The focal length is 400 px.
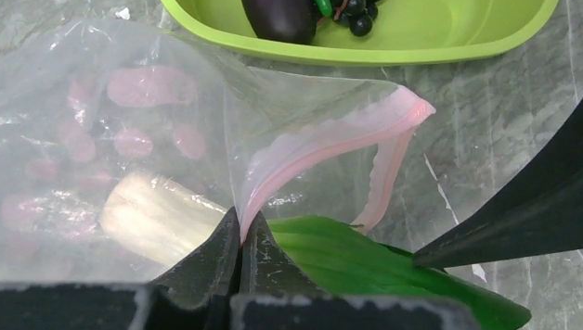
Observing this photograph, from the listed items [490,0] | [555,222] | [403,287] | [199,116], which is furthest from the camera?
[490,0]

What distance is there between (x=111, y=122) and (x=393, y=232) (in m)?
0.236

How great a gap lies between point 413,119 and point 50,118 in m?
0.268

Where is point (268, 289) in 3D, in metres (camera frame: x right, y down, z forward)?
(-0.004, 0.024, 0.077)

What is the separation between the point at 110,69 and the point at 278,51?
0.136m

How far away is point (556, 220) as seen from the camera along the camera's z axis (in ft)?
0.468

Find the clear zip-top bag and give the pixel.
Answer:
(12, 150)

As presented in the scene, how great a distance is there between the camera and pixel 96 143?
0.281m

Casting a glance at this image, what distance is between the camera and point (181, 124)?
278mm

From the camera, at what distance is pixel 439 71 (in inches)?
13.71

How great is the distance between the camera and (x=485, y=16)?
1.094 feet

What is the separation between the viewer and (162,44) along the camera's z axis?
0.298 meters

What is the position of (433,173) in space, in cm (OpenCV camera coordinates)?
(11.7, 0.7, 34.0)

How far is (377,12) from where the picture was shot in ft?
1.088

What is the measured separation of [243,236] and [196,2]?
264 mm

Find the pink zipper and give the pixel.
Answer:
[337,135]

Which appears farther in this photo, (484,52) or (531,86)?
(531,86)

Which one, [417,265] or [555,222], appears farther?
[417,265]

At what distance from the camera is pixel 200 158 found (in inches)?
10.50
